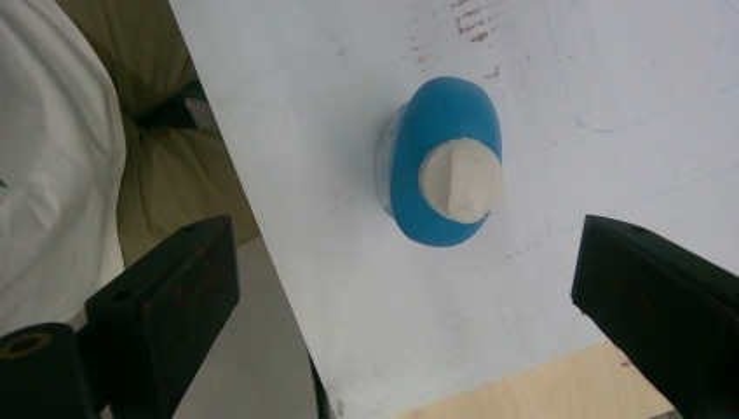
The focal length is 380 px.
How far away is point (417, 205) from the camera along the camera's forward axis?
6.80 inches

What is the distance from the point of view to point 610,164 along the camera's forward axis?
0.35 m

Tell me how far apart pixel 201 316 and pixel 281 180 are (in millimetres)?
269

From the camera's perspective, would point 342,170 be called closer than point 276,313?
Yes

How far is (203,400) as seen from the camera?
3.567 ft

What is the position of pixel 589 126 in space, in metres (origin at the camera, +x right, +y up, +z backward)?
(0.200, 0.075, -0.341)

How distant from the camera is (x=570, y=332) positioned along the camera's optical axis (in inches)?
14.41

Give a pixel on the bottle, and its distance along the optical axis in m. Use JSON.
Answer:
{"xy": [445, 130], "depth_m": 0.165}

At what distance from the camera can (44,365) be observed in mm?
53

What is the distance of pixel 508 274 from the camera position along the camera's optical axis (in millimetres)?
357

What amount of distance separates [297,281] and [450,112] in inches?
9.27

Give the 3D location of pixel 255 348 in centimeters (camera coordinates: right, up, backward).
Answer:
(-32.3, -39.5, -107.2)

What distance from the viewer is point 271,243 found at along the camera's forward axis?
13.57 inches

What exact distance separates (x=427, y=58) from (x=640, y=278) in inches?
11.51

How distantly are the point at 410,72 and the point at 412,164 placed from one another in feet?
0.62

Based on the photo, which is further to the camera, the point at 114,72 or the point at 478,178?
the point at 114,72

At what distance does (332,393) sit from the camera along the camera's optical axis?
14.40 inches

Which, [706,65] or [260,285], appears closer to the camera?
[706,65]
